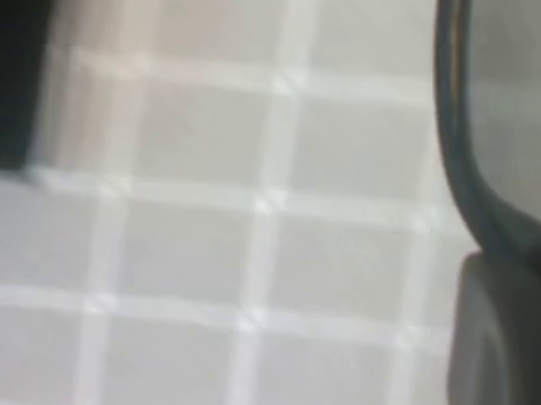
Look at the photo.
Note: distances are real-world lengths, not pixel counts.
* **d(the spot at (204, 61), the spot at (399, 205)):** 0.075 metres
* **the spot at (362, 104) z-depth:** 0.317 metres
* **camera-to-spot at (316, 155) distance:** 0.319 metres
